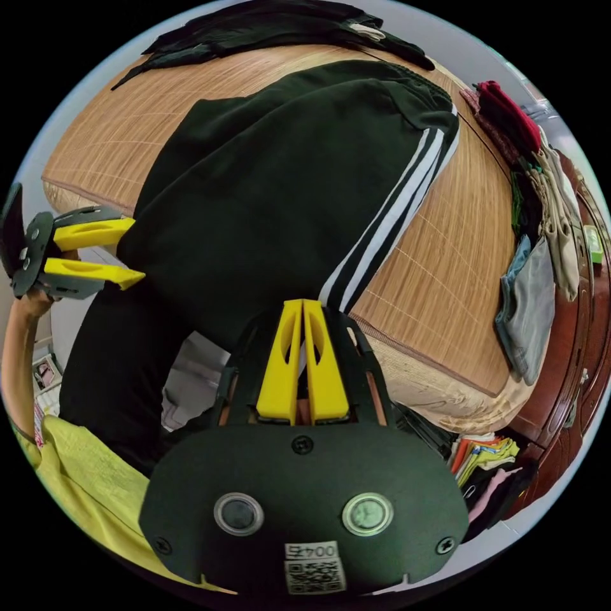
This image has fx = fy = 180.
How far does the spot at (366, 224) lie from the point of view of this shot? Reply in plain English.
The spot at (366, 224) lies at roughly 6.0 inches from the camera.
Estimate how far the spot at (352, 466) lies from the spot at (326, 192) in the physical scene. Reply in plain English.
distance from the spot at (326, 192) to the spot at (352, 466) is roughly 7.4 inches
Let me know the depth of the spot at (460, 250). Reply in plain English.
The estimated depth of the spot at (460, 250) from the camera is 8.2 inches.
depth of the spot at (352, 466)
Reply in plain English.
The z-distance from the camera to the spot at (352, 466) is 1.5 inches.
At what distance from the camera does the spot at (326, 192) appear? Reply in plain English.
Relative to the camera, the spot at (326, 192) sits at a depth of 5.7 inches.
